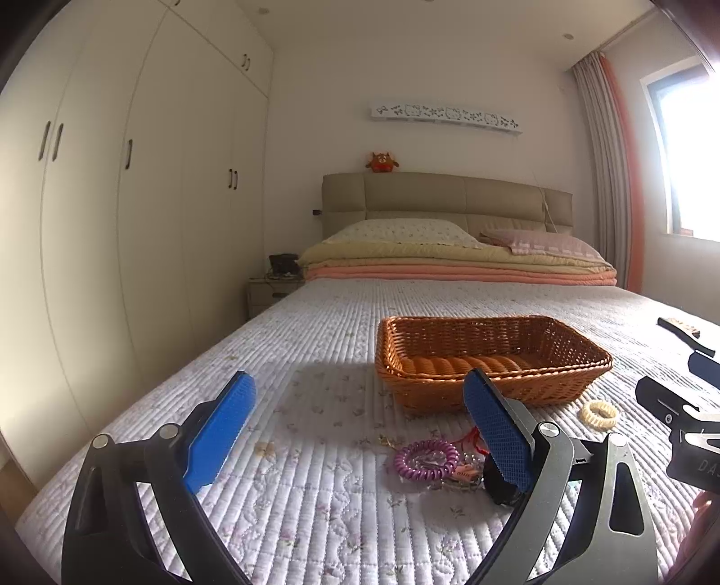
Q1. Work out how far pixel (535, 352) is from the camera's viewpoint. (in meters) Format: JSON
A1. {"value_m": 0.37}

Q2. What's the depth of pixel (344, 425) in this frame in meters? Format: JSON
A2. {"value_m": 0.26}

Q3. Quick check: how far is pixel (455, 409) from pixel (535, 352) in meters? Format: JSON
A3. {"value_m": 0.21}

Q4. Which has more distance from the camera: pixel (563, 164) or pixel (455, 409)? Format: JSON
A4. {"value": "pixel (563, 164)"}

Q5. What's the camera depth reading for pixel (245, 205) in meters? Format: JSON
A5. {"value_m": 1.69}

